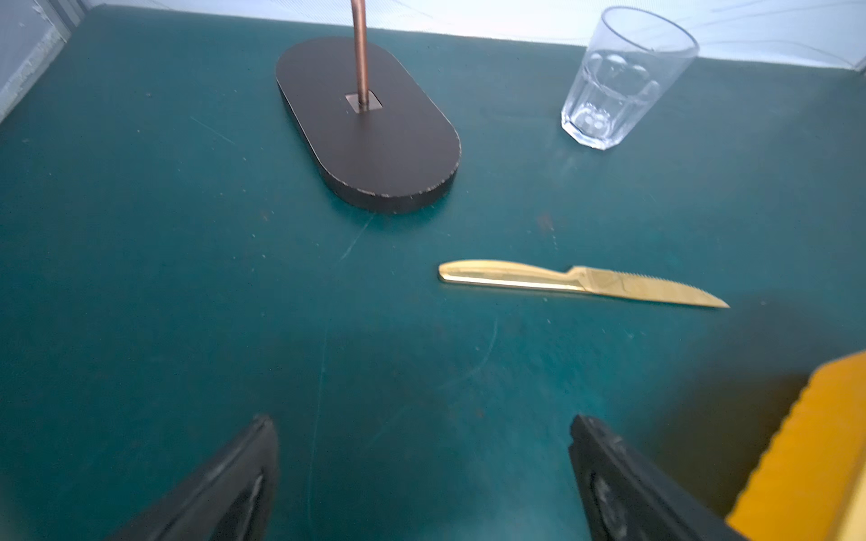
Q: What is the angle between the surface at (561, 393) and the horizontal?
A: 0 deg
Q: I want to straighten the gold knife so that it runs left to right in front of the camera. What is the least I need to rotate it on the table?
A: 1 deg
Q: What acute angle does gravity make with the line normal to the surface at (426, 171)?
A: 0 deg
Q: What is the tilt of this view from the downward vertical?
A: 32 deg
